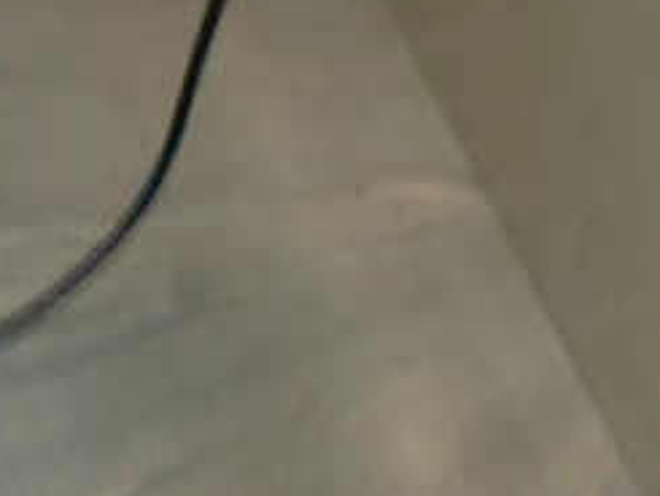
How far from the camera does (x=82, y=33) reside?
0.648 meters

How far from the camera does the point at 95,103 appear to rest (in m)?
0.624

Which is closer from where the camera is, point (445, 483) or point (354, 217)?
point (445, 483)

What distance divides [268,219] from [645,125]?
461 millimetres

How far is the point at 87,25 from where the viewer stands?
65.8cm

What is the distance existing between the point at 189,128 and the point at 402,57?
433 millimetres

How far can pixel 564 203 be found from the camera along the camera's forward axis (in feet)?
3.262

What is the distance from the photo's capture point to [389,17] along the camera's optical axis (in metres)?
1.074

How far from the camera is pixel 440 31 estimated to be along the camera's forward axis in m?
1.056

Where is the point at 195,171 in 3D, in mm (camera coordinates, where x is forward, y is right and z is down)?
(670, -102, -59)

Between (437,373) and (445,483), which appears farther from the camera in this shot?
(437,373)

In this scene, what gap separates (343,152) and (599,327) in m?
0.373

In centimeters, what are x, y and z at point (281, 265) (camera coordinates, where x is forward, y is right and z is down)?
(69.5, -3.8, 1.4)

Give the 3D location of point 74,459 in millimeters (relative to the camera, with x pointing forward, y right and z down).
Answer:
(483, -139, 115)

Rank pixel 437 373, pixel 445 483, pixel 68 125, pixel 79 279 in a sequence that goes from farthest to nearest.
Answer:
pixel 437 373, pixel 445 483, pixel 68 125, pixel 79 279

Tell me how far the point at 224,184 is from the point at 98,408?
236 mm

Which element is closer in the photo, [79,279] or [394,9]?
[79,279]

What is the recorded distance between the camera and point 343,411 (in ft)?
2.197

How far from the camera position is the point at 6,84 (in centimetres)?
57.2

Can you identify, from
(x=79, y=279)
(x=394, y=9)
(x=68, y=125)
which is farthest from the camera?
(x=394, y=9)

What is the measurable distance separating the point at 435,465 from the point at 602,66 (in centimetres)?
49.0

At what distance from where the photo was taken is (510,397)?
0.864 metres

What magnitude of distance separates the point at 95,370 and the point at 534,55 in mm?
669
